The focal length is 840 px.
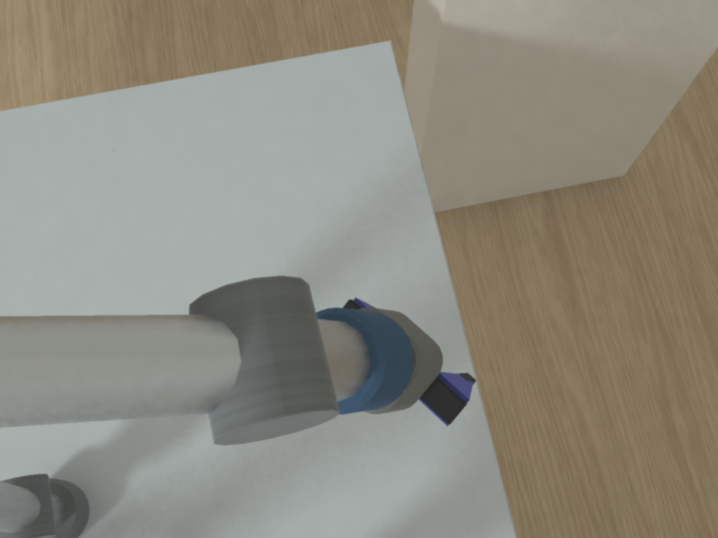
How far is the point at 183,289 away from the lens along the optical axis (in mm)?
954

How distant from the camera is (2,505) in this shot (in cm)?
67.0

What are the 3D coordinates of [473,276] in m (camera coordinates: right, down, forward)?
(0.239, 0.016, 1.758)

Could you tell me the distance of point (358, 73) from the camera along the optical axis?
1.040 meters

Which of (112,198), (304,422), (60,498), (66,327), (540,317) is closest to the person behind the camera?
(66,327)

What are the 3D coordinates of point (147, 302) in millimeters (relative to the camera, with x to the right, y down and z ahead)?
(-238, 38, 950)

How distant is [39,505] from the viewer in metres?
0.775

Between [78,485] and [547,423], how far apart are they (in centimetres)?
102.7

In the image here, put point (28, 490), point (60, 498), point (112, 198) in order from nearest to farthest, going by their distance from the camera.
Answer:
point (28, 490)
point (60, 498)
point (112, 198)

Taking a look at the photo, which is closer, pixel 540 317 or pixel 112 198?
pixel 112 198

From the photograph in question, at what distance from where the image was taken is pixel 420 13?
1257mm

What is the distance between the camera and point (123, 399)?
308mm

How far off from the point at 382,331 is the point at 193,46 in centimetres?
164.8

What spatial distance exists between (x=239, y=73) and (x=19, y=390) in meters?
0.803

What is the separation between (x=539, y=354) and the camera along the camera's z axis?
170.8cm

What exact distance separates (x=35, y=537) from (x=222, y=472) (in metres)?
0.199

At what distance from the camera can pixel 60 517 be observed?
2.732ft

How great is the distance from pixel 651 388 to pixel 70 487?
3.966 ft

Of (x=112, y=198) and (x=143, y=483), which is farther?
(x=112, y=198)

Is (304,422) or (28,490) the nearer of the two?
(304,422)

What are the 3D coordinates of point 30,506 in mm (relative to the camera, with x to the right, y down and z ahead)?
(-291, 210, 747)

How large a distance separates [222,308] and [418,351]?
14.8cm

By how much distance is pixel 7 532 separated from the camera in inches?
29.17
